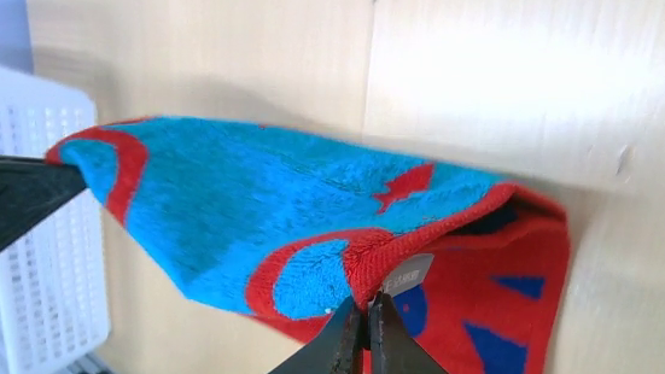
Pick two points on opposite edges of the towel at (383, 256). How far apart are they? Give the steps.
Physical size ≈ 23.8 cm
Opposite edges: (87, 182), (558, 300)
Size in the image = √((558 − 87)² + (300 − 182)²) = 486 px
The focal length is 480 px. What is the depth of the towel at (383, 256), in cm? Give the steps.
Distance from the camera = focal length × physical size / size in the image = 480 × 23.8 / 486 = 23.5 cm
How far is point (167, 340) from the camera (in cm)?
47.3
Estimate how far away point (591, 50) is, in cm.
18.6
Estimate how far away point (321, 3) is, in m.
0.267
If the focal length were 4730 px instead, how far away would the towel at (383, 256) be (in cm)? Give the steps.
Distance from the camera = focal length × physical size / size in the image = 4730 × 23.8 / 486 = 231.6 cm
